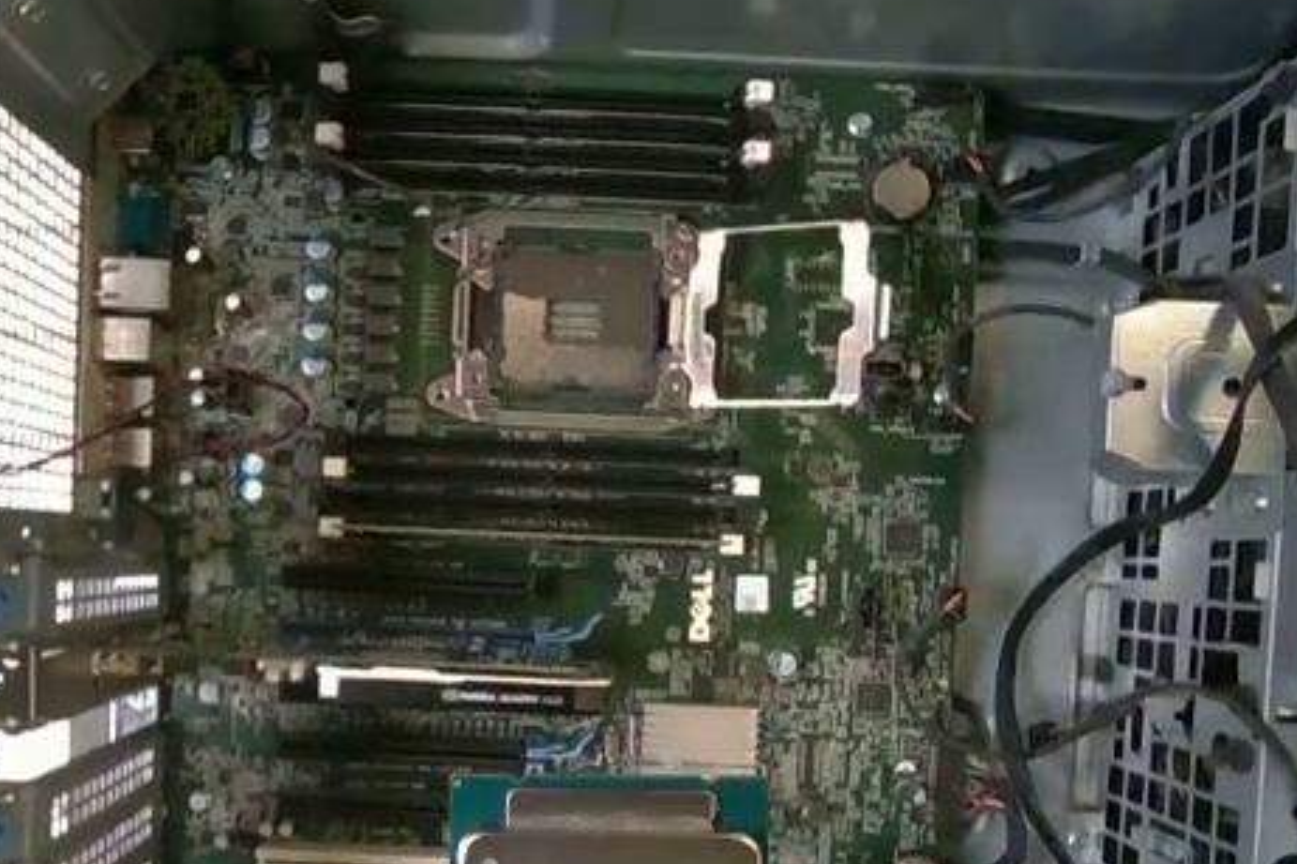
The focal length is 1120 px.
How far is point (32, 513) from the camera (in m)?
0.336
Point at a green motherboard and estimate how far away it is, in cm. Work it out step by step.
Pixel: (561, 401)
Opposite edges: (152, 496), (956, 524)
Span in the image = √((956 - 152)² + (524 - 496)²) = 804 px
Actual span ≈ 29.2 cm
Depth = focal length · actual span / span in the image = 1120 · 29.2 / 804 = 40.7 cm
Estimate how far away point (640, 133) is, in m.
0.394
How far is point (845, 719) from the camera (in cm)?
40.7
